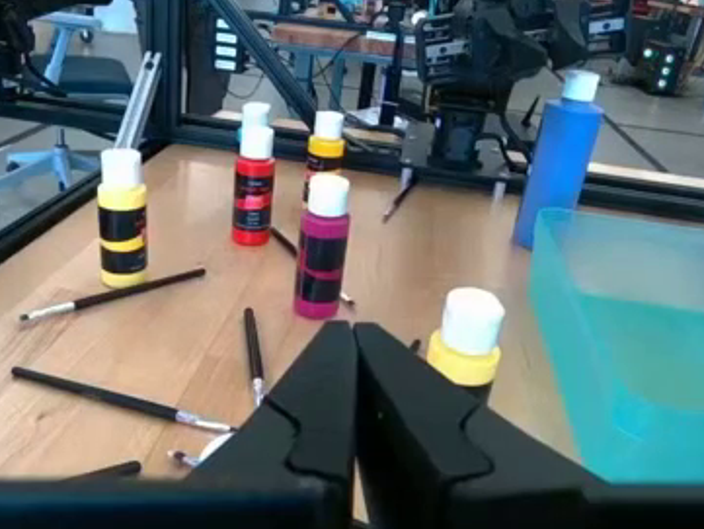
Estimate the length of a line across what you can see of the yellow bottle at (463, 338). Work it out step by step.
True size: about 3.1 cm
Endpoints: (437, 330), (500, 351)
Size in pixels = sqrt((500 - 437)^2 + (351 - 330)^2) = 66 px
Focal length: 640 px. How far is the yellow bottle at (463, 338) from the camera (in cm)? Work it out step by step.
Distance = focal length * true size / size in pixels = 640 * 3.1 / 66 = 30.1 cm
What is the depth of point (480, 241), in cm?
60.8
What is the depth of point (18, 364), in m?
0.379
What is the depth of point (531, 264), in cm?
56.5
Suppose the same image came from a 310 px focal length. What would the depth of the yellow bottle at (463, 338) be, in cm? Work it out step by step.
Distance = focal length * true size / size in pixels = 310 * 3.1 / 66 = 14.6 cm
